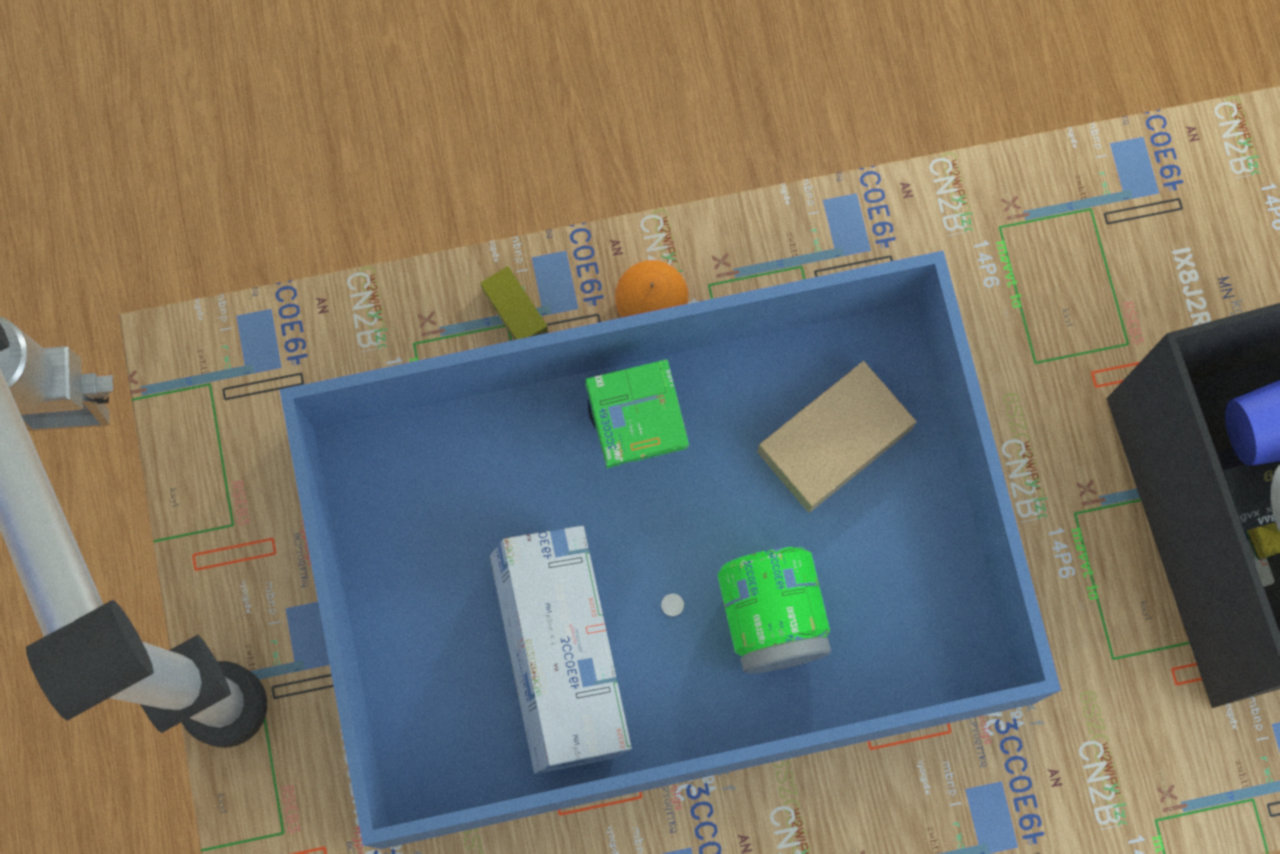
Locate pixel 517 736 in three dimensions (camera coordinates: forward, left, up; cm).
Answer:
(179.9, 11.0, -27.8)

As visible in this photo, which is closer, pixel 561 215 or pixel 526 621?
pixel 526 621

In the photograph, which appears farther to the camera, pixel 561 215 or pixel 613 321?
pixel 561 215

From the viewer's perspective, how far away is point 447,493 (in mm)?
1851

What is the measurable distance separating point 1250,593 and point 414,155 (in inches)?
58.55

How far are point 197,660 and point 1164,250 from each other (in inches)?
38.39

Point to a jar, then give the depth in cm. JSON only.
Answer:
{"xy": [775, 609], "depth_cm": 174.0}

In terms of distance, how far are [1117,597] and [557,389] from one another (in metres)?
0.550

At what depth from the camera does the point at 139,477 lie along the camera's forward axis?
2.661 m

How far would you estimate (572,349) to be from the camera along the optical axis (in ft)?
5.884

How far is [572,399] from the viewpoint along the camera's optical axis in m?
1.872

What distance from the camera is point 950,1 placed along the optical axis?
2.821 m

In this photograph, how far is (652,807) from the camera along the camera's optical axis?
1788mm

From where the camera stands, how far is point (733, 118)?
9.121 ft

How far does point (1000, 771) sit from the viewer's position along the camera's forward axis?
1.795 metres

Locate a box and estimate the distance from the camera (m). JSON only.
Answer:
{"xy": [559, 649], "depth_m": 1.742}

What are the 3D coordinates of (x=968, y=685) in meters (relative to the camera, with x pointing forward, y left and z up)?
(1.810, -0.297, -0.234)

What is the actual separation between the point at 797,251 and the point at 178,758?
1.162 metres

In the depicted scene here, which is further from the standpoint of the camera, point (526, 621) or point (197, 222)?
point (197, 222)
